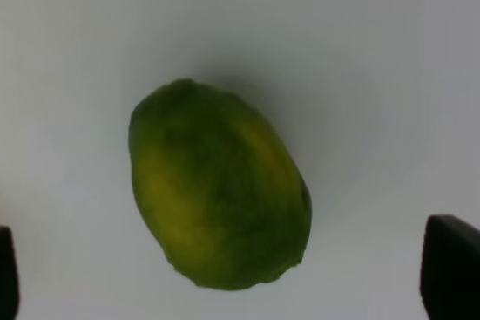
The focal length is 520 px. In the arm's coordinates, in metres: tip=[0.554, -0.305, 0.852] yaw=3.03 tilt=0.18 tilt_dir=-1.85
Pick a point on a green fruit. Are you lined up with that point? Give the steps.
Green fruit: pixel (221, 193)
Where the gripper would land: (205, 156)
Offset right in the picture ≈ 0.005 m
Offset up in the picture ≈ -0.012 m
Picture right, in the arm's axes = (cos(yaw), sin(yaw)) = (cos(3.03), sin(3.03)) = (-0.994, 0.111)
Picture up, in the arm's axes = (-sin(yaw), cos(yaw)) = (-0.111, -0.994)
Move = offset right × picture right + offset up × picture up = 0.005 × (-0.994, 0.111) + (-0.012) × (-0.111, -0.994) = (-0.004, 0.012) m
Goal = tip + move = (0.554, -0.305) + (-0.004, 0.012) = (0.550, -0.293) m
Length of the move = √((-0.004)² + 0.012²) = 0.013 m
Lined up (within 0.02 m)? 0.013 < 0.02, so yes
